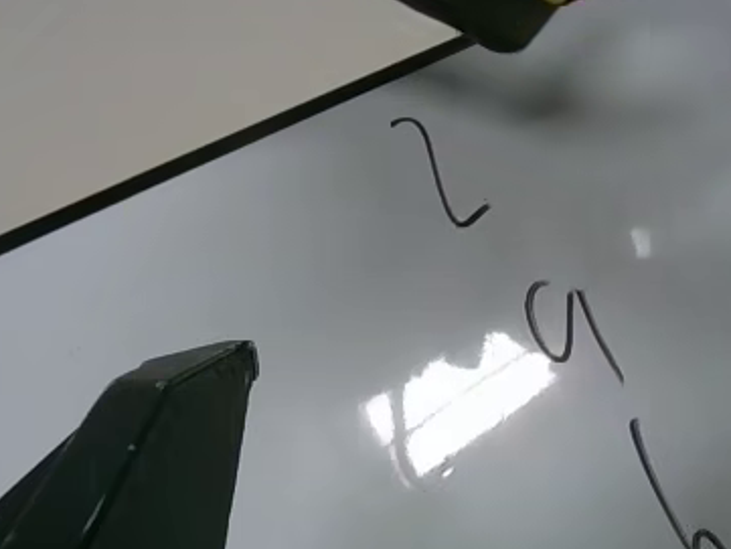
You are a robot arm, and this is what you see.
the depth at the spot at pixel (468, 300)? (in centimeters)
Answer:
23.2 cm from the camera.
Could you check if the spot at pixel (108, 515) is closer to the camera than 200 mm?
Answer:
Yep
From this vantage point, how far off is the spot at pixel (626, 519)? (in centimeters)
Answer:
Maybe 20.0 cm.
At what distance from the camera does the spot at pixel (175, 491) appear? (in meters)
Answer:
It's about 0.077 m away.
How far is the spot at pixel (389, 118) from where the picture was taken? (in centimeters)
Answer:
That's 26.2 cm.
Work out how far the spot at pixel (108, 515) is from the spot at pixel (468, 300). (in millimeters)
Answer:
The distance is about 174 mm.
